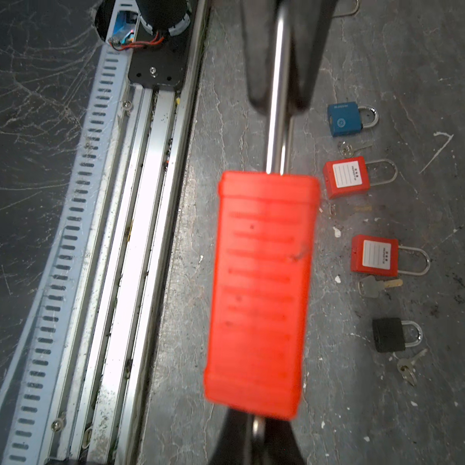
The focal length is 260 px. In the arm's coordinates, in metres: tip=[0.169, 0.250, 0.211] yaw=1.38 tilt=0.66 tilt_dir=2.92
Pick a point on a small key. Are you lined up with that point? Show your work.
Small key: at (371, 286)
Where the gripper would land if lowered vertically: (252, 381)
Offset right in the picture ≈ 0.142 m
Offset up in the picture ≈ 0.028 m
Picture right, in the arm's axes = (cos(yaw), sin(yaw)) = (cos(1.38), sin(1.38)) = (0.190, 0.982)
Picture up, in the arm's axes = (-sin(yaw), cos(yaw)) = (-0.982, 0.190)
Move = offset right × picture right + offset up × picture up = 0.142 × (0.190, 0.982) + 0.028 × (-0.982, 0.190) = (-0.001, 0.145) m
Target = tip + move = (0.169, 0.250) + (-0.001, 0.145) = (0.168, 0.395) m
Length of the move = √((-0.001)² + 0.145²) = 0.145 m
Lined up (within 0.02 m)? 0.145 ≥ 0.02, so no
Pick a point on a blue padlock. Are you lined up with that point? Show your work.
Blue padlock: at (345, 121)
Where the gripper would land if lowered vertically: (252, 381)
Offset right in the picture ≈ 0.121 m
Offset up in the picture ≈ 0.217 m
Picture right, in the arm's axes = (cos(yaw), sin(yaw)) = (cos(1.38), sin(1.38)) = (0.190, 0.982)
Picture up, in the arm's axes = (-sin(yaw), cos(yaw)) = (-0.982, 0.190)
Move = offset right × picture right + offset up × picture up = 0.121 × (0.190, 0.982) + 0.217 × (-0.982, 0.190) = (-0.190, 0.160) m
Target = tip + move = (0.169, 0.250) + (-0.190, 0.160) = (-0.021, 0.410) m
Length of the move = √((-0.190)² + 0.160²) = 0.248 m
Lined up (within 0.02 m)? 0.248 ≥ 0.02, so no
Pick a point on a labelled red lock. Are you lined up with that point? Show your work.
Labelled red lock: at (345, 173)
Where the gripper would land if lowered vertically: (252, 381)
Offset right in the picture ≈ 0.114 m
Offset up in the picture ≈ 0.150 m
Picture right, in the arm's axes = (cos(yaw), sin(yaw)) = (cos(1.38), sin(1.38)) = (0.190, 0.982)
Picture up, in the arm's axes = (-sin(yaw), cos(yaw)) = (-0.982, 0.190)
Move = offset right × picture right + offset up × picture up = 0.114 × (0.190, 0.982) + 0.150 × (-0.982, 0.190) = (-0.126, 0.140) m
Target = tip + move = (0.169, 0.250) + (-0.126, 0.140) = (0.043, 0.390) m
Length of the move = √((-0.126)² + 0.140²) = 0.188 m
Lined up (within 0.02 m)? 0.188 ≥ 0.02, so no
